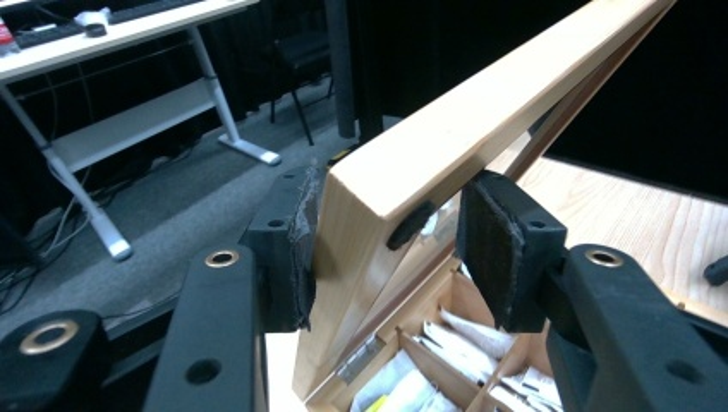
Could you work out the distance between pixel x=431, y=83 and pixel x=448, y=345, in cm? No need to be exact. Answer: 119 cm.
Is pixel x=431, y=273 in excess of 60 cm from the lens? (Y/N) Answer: N.
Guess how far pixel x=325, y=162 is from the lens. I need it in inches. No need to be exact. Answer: 72 in.
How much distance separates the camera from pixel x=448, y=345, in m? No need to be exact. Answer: 0.28 m.
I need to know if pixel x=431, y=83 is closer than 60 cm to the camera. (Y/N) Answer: N.
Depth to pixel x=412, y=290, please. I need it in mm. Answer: 292 mm.
